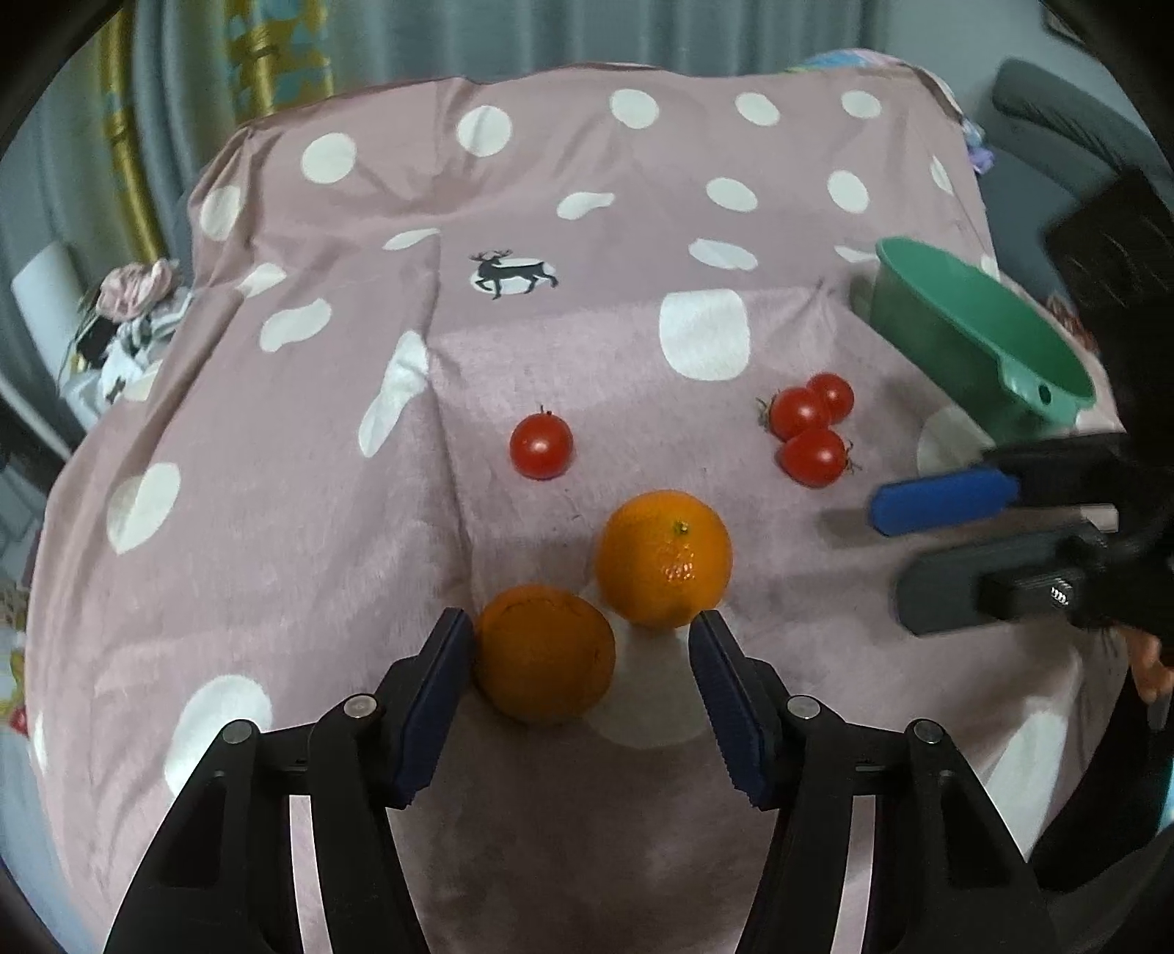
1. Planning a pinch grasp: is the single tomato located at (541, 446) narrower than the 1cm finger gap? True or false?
false
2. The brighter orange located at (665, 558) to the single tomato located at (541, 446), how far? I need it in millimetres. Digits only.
80
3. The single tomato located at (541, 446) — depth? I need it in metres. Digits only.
0.188
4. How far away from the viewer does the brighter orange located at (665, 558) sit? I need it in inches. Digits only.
5.2
